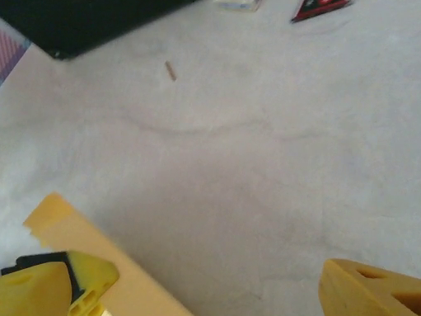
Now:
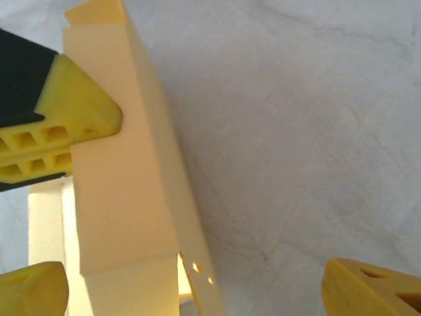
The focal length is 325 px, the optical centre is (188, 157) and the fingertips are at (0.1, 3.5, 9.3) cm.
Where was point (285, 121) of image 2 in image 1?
[221, 198]
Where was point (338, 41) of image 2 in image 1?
[226, 134]
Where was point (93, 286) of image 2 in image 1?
out of view
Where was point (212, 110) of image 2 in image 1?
[171, 216]
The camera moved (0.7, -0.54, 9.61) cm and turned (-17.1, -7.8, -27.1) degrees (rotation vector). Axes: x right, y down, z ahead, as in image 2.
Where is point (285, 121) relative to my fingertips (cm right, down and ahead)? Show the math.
Same point in image 1: (221, 198)
Lens distortion: small
Without the rotation = (221, 198) rotated by (17.1, 7.8, 27.1) degrees = (265, 125)
Disparity in x = 265 - 285 = -20 px
Pixels from centre = 265 - 188 = 77 px
Depth = (focal length * move right - pixels from centre * move ahead) / disparity = (325 * 0.7 - 77 * 9.61) / (-20) = (227.5 - 739.97) / (-20) = -512.47 / (-20) = 25.6 cm
Right of the camera = (x - centre x) * depth / focal length = (285 - 188) * 25.6 / 325 = 7.6 cm
Down from the camera = (y - centre y) * depth / focal length = (121 - 157) * 25.6 / 325 = -2.8 cm
Offset = (right, down, depth) - fingertips = (7.6, -2.8, 25.6) - (0.1, 3.5, 9.3) = (7.5, -6.3, 16.3) cm
Between the fingers? no
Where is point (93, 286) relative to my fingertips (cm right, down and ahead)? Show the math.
Same point in image 1: out of view, so can't triangulate
Depth: about 12.2 cm
Right of the camera = (x - centre x) * depth / focal length = (93 - 188) * 12.2 / 325 = -3.6 cm
Down from the camera = (y - centre y) * depth / focal length = (286 - 157) * 12.2 / 325 = 4.8 cm
Offset = (right, down, depth) - fingertips = (-3.6, 4.8, 12.2) - (0.1, 3.5, 9.3) = (-3.7, 1.3, 2.9) cm
Between the fingers? no
